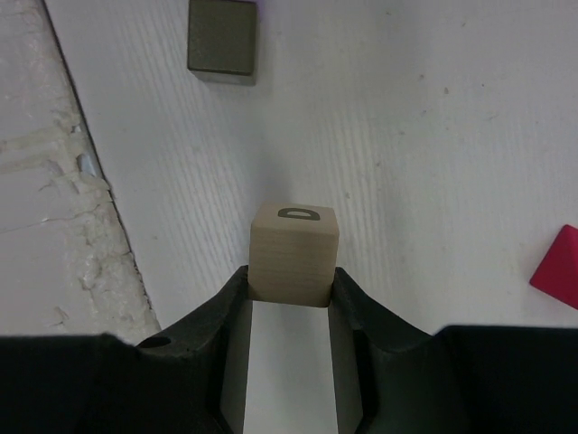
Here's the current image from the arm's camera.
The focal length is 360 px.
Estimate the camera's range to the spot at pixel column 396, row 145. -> 19.0 centimetres.
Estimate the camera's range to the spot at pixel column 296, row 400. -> 21.8 centimetres.
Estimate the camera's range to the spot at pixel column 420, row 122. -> 18.8 centimetres.
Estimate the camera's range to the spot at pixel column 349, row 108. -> 18.4 centimetres.
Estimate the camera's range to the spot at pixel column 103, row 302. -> 19.1 centimetres.
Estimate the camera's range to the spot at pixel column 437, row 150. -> 19.2 centimetres.
